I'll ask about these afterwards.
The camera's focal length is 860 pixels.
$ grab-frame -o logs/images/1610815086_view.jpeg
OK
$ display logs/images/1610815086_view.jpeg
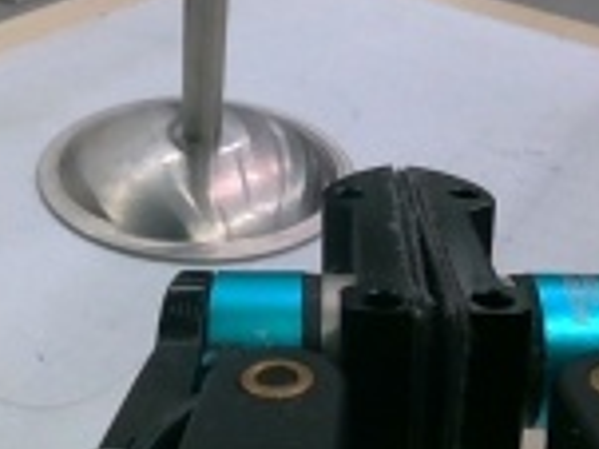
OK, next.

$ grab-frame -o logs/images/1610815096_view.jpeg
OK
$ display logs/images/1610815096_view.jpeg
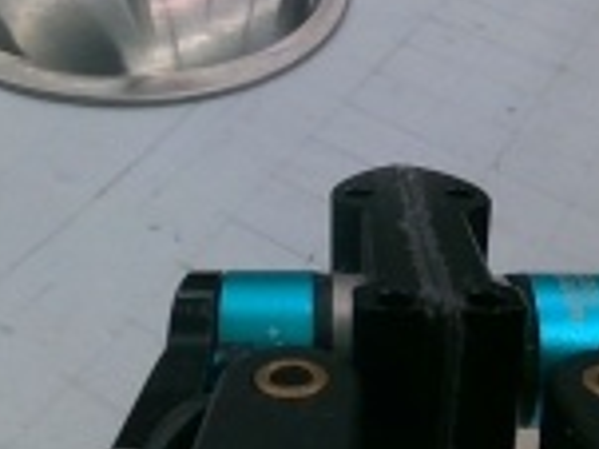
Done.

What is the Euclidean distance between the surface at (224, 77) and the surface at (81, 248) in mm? That's roughly 75 mm.
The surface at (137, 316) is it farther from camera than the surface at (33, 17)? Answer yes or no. No.
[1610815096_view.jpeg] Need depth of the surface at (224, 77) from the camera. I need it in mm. Its depth is about 255 mm.
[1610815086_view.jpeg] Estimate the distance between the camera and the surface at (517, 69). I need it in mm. Somewhere near 554 mm.
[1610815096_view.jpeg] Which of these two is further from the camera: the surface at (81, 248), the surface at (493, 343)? The more distant is the surface at (81, 248).
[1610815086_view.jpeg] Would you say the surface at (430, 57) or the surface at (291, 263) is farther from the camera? It's the surface at (430, 57).
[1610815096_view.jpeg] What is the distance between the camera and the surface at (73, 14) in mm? About 269 mm from the camera.
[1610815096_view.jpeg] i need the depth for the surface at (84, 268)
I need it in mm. About 204 mm from the camera.
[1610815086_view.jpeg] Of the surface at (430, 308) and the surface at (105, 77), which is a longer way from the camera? The surface at (105, 77), by depth.
